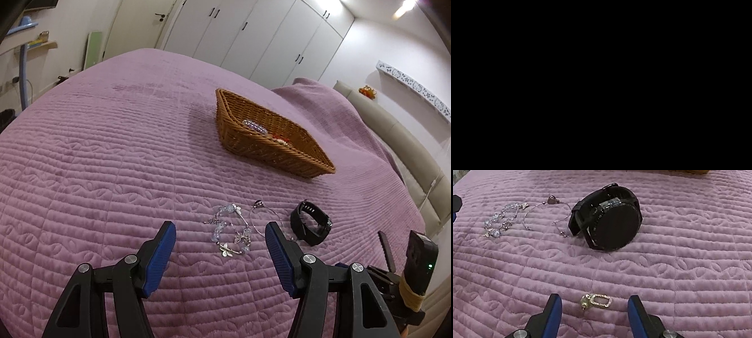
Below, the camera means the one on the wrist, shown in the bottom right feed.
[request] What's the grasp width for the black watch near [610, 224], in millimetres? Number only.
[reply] 56
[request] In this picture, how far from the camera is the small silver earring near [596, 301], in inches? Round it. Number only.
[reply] 5
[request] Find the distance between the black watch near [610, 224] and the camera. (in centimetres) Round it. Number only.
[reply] 15
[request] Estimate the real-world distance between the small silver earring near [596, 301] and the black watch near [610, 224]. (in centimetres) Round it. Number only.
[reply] 6
